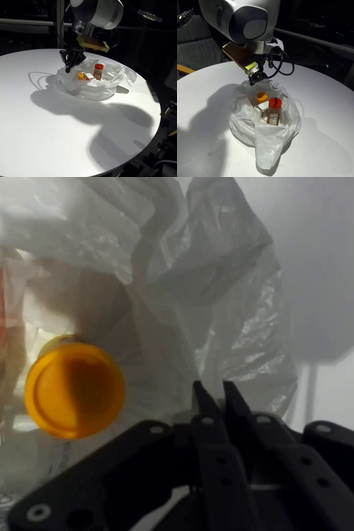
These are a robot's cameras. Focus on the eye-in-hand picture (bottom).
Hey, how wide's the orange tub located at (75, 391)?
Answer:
About 0.051 m, judging by the image.
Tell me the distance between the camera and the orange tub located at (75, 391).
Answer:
0.183 m.
